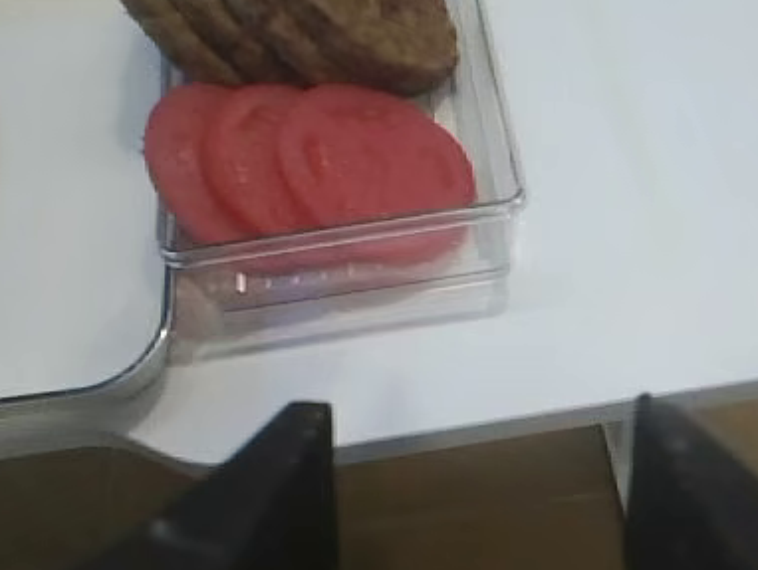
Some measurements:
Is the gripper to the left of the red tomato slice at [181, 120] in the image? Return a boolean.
false
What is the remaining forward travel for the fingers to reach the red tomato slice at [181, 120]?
about 0.253 m
